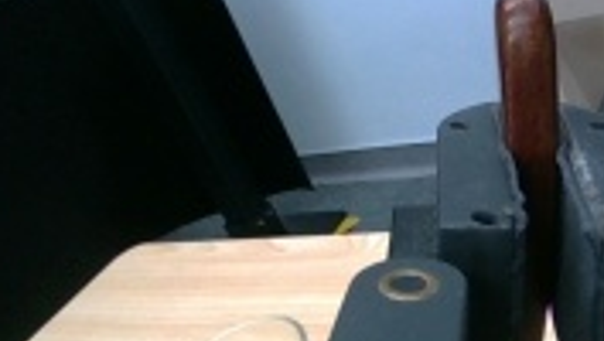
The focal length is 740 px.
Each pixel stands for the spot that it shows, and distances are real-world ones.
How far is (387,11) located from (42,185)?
81.1 centimetres

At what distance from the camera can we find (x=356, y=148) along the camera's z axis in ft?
6.494

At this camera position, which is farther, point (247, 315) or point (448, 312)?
point (247, 315)

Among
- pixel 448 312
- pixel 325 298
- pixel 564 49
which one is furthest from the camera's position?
pixel 564 49

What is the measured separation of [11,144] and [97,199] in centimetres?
21.4

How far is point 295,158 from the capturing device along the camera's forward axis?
5.772ft

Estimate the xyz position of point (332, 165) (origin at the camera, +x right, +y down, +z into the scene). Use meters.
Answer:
(0.090, -0.015, 2.042)

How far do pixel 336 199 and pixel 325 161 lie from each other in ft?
0.422

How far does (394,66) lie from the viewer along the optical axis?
5.781ft

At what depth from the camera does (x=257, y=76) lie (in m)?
1.670

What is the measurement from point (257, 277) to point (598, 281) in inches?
21.51

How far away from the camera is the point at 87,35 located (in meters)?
1.720

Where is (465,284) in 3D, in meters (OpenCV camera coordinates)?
(0.016, 0.011, 0.071)

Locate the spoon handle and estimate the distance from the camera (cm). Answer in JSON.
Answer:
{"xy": [523, 76], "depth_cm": 8.9}

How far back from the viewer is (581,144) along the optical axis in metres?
0.090

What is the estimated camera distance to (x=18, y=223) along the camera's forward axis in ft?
5.308

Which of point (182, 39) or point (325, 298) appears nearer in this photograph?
point (325, 298)

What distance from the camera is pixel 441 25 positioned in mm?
1630
